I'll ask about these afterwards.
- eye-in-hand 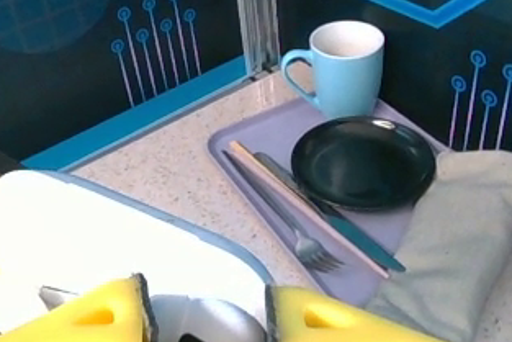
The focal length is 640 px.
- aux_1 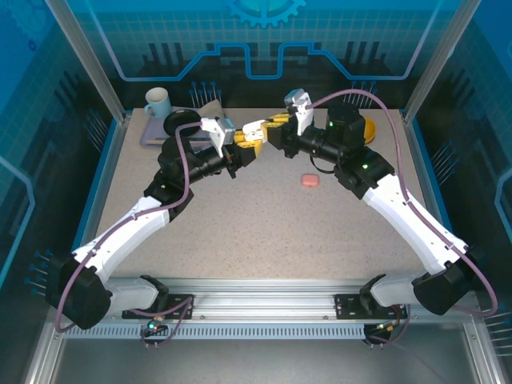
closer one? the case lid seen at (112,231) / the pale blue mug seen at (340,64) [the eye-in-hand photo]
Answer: The case lid.
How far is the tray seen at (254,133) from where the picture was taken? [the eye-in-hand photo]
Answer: 30.3 inches.
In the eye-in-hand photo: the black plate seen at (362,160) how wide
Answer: 5.8 inches.
